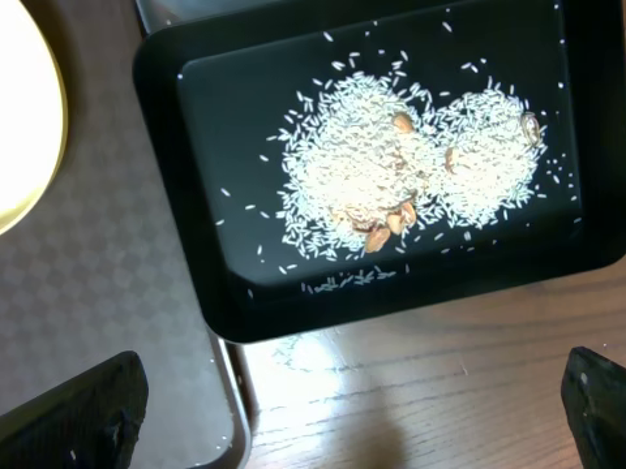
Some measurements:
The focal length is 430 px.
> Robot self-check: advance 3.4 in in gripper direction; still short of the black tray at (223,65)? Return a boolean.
True
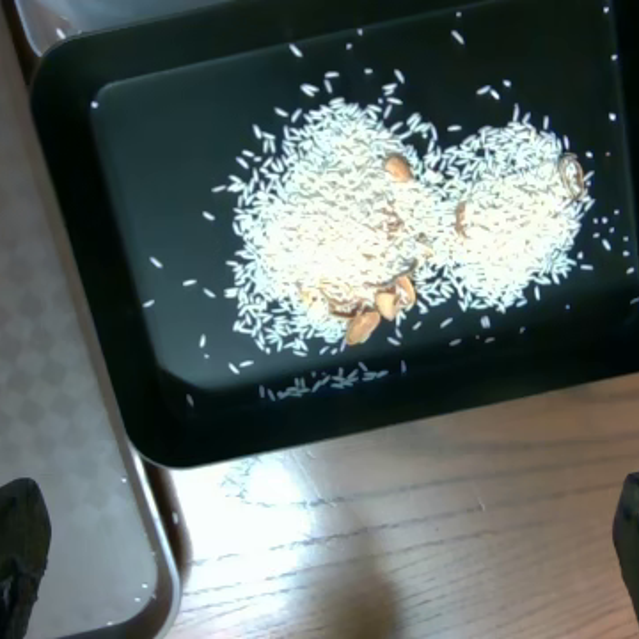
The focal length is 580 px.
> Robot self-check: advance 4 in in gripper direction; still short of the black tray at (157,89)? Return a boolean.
True
